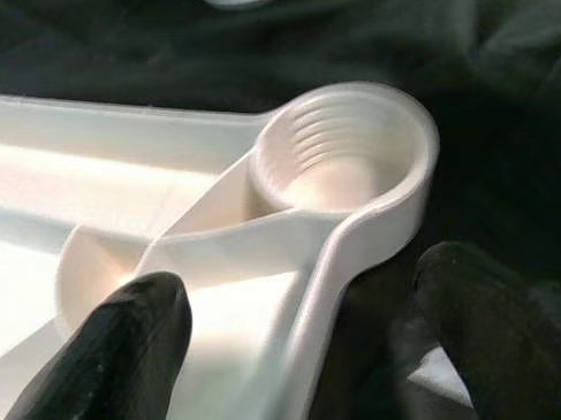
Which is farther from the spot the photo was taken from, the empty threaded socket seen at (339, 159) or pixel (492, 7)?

pixel (492, 7)

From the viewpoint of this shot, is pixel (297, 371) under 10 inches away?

yes

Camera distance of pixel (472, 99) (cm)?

18.4

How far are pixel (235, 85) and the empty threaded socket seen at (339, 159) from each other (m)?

0.075

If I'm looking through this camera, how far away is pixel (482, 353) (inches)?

3.2

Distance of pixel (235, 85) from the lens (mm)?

210

